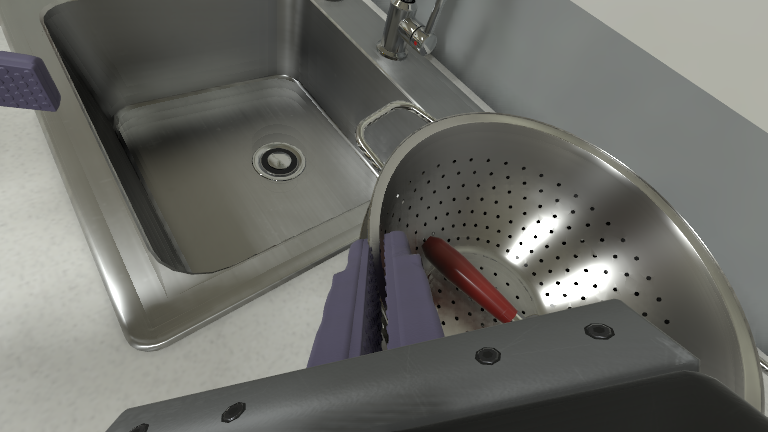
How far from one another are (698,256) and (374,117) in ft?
0.791

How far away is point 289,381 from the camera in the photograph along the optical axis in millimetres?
71

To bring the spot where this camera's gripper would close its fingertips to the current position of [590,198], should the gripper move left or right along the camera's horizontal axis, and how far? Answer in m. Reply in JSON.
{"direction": "right", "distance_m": 0.173}

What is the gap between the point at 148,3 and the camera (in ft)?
1.671

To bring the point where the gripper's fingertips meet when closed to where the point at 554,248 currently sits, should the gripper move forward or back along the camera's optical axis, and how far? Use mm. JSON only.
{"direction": "forward", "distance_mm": 122}

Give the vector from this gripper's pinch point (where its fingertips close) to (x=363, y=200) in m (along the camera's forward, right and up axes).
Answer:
(0.413, -0.035, 0.049)

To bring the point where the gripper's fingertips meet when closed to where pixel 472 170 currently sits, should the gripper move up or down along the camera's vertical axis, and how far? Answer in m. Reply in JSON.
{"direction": "up", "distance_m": 0.060}

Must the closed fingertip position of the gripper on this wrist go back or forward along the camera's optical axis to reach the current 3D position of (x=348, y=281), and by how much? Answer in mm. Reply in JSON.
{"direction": "back", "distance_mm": 50}

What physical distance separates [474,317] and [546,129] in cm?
16.2

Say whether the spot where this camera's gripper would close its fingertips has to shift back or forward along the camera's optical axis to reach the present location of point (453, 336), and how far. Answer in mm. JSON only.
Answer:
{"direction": "back", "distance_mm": 113}

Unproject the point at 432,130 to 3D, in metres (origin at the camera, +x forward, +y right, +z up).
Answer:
(0.236, 0.034, 0.059)

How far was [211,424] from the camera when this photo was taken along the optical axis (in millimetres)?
65

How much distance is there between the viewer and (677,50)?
1.145 feet

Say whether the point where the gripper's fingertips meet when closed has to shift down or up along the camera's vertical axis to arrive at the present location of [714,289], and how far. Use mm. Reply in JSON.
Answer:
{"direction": "down", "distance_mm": 27}

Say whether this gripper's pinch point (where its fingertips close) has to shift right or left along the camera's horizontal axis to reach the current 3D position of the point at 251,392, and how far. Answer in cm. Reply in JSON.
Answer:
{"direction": "left", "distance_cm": 2.7}

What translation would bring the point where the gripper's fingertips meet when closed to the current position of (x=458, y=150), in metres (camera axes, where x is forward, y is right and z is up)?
(0.085, 0.060, 0.073)

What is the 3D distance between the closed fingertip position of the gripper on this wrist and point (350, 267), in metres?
0.040

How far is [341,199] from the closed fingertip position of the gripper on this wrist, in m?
0.413

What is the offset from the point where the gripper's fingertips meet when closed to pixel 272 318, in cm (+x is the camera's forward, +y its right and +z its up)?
(10.5, -9.4, -6.6)

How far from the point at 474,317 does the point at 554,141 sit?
0.156 m
